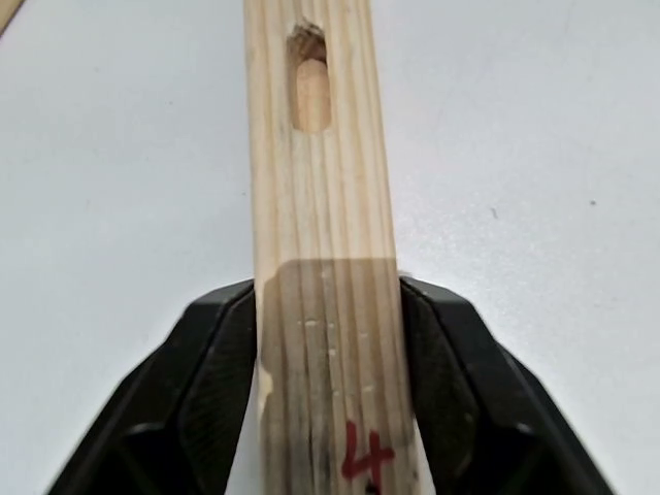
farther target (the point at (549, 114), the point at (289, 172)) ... point at (549, 114)
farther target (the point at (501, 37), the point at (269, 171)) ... point at (501, 37)
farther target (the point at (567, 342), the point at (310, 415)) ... point at (567, 342)
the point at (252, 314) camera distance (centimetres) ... 8
